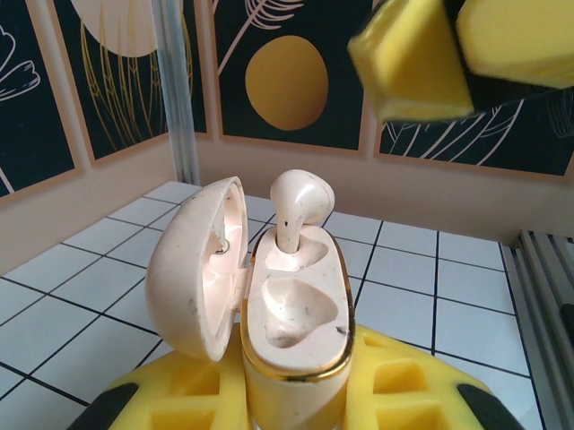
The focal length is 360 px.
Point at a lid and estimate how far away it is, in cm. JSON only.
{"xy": [195, 282], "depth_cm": 6.5}
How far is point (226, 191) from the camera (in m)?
0.085
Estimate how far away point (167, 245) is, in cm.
7.1
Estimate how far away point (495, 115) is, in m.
0.590
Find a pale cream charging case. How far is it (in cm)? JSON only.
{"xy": [291, 297], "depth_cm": 7.8}
